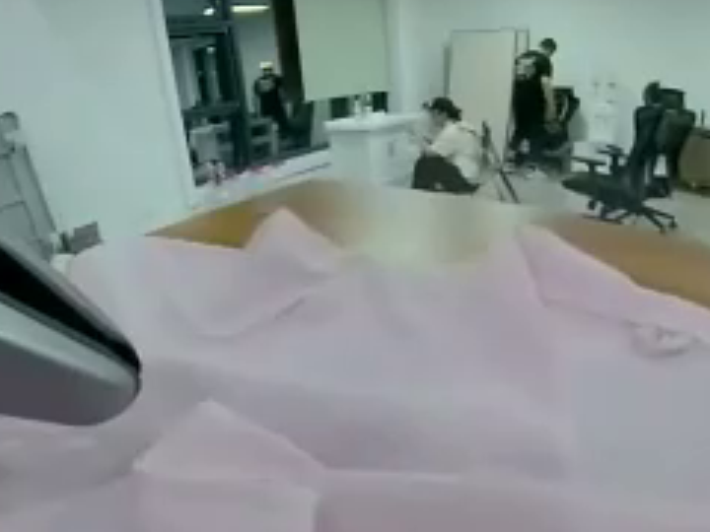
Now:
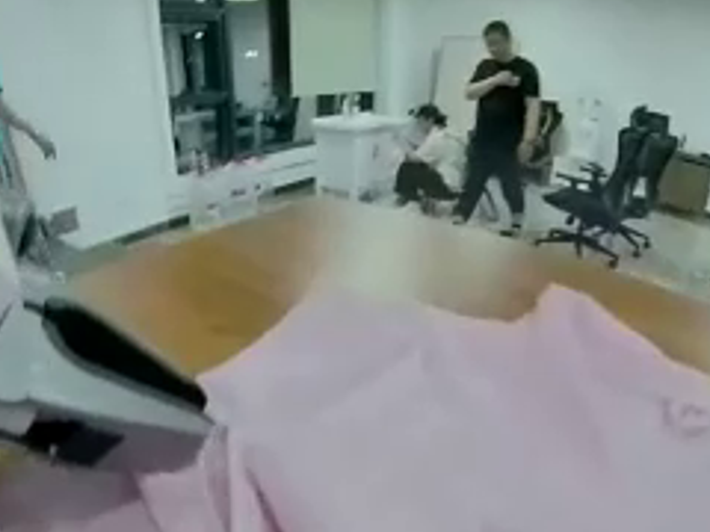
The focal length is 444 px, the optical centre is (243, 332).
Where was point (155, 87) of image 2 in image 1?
[167, 102]
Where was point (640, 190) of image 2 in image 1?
[661, 168]
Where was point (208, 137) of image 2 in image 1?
[224, 148]
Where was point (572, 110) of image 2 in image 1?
[588, 95]
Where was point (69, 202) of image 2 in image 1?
[89, 217]
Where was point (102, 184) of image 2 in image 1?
[121, 199]
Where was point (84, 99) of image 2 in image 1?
[98, 118]
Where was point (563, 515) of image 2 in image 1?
[494, 429]
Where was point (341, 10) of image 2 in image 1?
[348, 13]
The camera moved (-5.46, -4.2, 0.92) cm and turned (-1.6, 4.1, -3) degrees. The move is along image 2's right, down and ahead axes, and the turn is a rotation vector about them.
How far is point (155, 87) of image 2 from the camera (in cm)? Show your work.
Match in image 1: (167, 102)
Lens distortion: too large to triangulate
Estimated depth ≈ 331.6 cm
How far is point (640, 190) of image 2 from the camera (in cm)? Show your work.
Match in image 1: (661, 168)
Lens distortion: too large to triangulate
Estimated depth ≈ 274.3 cm
